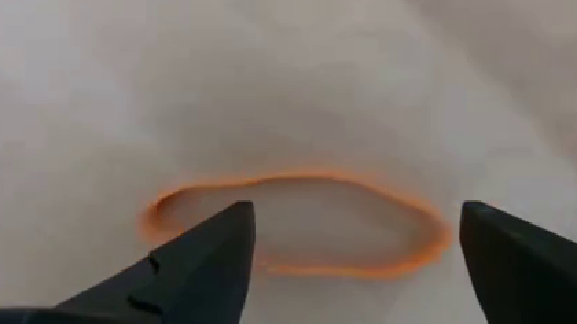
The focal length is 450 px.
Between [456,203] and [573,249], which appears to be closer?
[573,249]

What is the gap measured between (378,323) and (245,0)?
9.1 cm

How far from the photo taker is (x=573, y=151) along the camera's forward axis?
121mm

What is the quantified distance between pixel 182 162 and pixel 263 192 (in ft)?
0.070

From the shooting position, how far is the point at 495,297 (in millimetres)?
89

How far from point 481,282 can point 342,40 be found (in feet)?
0.217

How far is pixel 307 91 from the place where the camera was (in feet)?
0.372

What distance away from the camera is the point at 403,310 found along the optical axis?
0.119 m

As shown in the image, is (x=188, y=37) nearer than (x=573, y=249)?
No

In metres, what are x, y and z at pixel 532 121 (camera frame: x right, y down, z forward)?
(0.068, -0.011, 0.119)

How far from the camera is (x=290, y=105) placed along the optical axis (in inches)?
4.45

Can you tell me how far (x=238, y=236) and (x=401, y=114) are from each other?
0.179ft

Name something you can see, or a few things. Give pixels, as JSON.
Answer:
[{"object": "orange rubber band", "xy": [298, 223]}]

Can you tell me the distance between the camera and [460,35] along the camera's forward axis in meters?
0.116

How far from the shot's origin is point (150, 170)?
111 mm

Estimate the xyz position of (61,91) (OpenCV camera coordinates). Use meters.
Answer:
(-0.054, -0.017, 0.108)

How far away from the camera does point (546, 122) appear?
4.71 inches

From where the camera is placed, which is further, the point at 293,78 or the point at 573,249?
the point at 293,78
